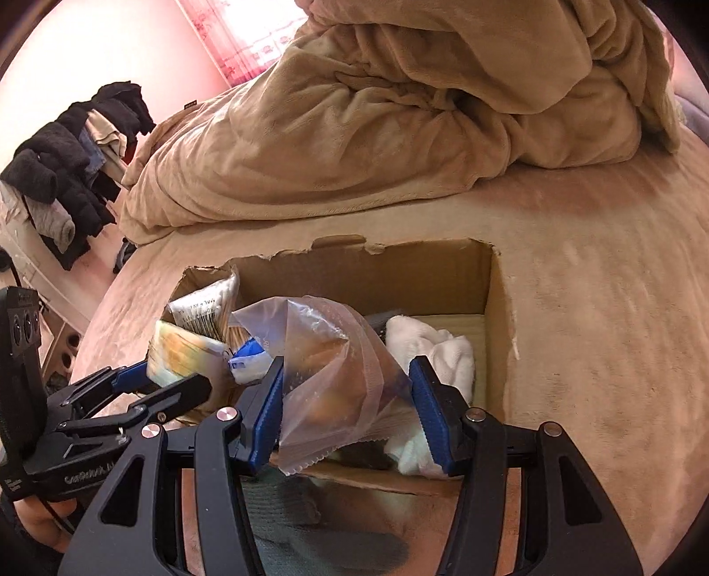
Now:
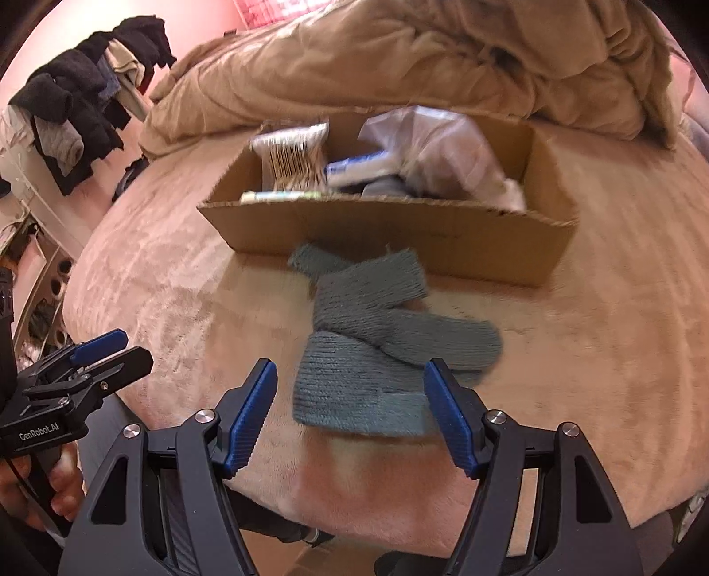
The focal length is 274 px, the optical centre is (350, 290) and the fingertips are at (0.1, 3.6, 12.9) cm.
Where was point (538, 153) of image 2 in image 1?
[495, 291]
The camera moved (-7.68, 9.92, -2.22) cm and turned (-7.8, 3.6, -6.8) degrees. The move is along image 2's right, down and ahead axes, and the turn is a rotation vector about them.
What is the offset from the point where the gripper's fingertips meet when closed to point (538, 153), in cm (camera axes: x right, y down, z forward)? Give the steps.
In image 1: (495, 291)
Lens distortion: too large to triangulate
Depth by eye ≈ 15.6 cm
Right of the camera ≈ 14.6 cm
Down from the camera ≈ -10.6 cm
Offset = (right, down, depth) - fingertips = (14.6, -10.6, 15.6) - (0.1, 3.6, 12.9) = (14.5, -14.2, 2.7) cm
Between the fingers? no
